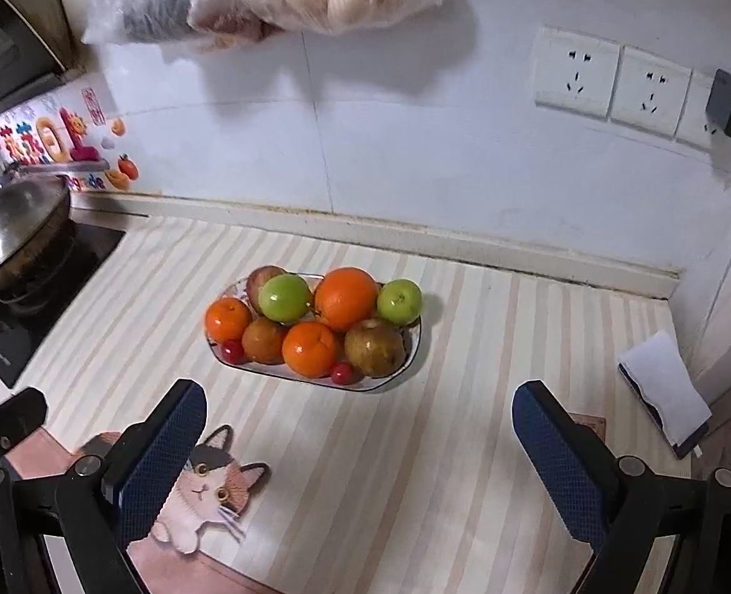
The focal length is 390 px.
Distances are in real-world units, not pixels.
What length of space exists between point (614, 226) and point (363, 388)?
380 millimetres

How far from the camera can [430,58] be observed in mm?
351

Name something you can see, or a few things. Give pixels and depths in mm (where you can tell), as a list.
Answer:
- white card (664, 393): 361 mm
- white oval plate (413, 349): 434 mm
- steel lid (10, 232)

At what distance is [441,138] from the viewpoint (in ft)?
1.397

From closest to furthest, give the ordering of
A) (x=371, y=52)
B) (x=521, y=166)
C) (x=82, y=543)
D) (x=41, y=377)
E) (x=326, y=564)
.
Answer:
1. (x=82, y=543)
2. (x=326, y=564)
3. (x=371, y=52)
4. (x=521, y=166)
5. (x=41, y=377)

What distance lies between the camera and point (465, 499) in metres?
0.344

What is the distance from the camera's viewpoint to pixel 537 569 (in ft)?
0.929

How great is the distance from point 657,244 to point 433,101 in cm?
36.1

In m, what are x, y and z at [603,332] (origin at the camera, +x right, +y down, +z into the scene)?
(0.318, 0.052, 0.447)

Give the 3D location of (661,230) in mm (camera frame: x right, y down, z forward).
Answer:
(398, -82, 401)

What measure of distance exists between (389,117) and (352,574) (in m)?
0.496

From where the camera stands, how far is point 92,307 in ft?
1.811

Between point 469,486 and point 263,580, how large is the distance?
9.03 inches

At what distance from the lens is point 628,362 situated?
0.399m

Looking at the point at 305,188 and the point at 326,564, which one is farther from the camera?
the point at 305,188

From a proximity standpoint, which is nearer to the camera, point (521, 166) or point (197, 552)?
point (197, 552)

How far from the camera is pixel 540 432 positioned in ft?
0.317

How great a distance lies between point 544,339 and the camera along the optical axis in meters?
0.454
